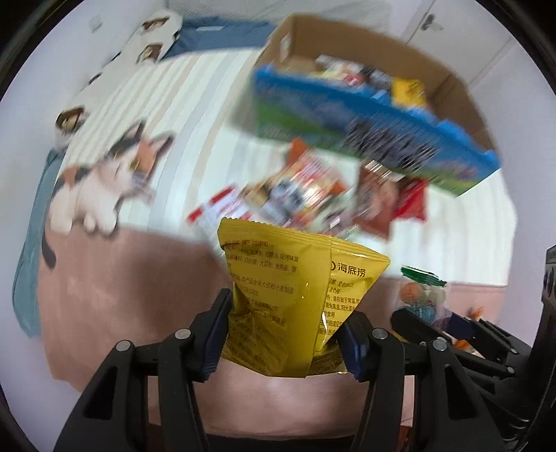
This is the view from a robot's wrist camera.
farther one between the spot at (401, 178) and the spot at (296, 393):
The spot at (401, 178)
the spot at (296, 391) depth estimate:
7.6 inches
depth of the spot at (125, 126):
8.9 inches
